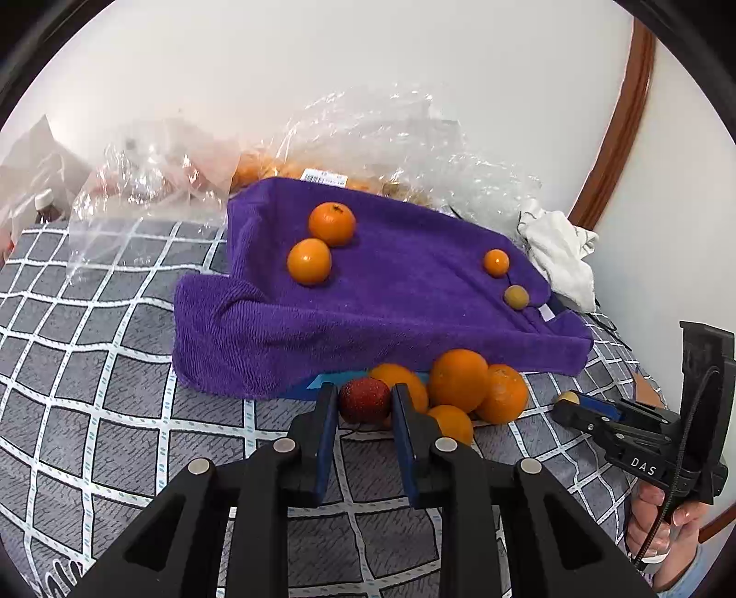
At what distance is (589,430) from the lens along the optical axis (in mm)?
151

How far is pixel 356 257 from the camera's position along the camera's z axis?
0.822 feet

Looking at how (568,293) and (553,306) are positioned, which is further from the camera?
(568,293)

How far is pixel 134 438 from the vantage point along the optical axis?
9.1 centimetres

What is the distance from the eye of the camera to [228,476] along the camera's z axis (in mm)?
63

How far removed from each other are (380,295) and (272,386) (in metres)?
0.12

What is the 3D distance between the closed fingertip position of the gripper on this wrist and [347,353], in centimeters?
2.7

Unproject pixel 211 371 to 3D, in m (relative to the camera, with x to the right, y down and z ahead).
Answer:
(-0.074, 0.025, 0.122)

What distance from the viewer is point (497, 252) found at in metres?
0.31

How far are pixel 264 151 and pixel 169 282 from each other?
0.804ft

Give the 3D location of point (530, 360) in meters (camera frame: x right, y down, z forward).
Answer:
(0.138, 0.035, 0.204)

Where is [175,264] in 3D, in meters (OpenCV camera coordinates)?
(-0.140, -0.040, 0.174)

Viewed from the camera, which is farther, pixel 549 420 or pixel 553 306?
pixel 553 306

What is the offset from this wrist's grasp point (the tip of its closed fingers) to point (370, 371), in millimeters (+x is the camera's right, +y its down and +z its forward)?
(4, -5, 28)

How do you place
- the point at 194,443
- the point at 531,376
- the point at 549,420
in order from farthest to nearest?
the point at 531,376 > the point at 549,420 > the point at 194,443

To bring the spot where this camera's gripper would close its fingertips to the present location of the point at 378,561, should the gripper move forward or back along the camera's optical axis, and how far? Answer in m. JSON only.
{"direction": "back", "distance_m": 0.042}

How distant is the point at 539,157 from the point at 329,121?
44.3cm

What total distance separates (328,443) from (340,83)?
1.469 ft

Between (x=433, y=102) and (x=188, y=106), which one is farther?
(x=433, y=102)

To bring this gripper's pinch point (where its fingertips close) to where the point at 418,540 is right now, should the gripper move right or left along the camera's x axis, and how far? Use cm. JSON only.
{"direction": "right", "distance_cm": 2.6}

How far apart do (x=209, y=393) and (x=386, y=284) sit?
0.16 m

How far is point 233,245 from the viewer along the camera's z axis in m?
0.19

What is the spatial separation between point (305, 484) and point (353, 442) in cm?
7.1

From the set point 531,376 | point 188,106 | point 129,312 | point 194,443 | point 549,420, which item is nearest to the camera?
point 194,443

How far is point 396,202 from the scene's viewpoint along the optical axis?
30.7 cm

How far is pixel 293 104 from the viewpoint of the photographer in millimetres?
317

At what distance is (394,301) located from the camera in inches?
8.66
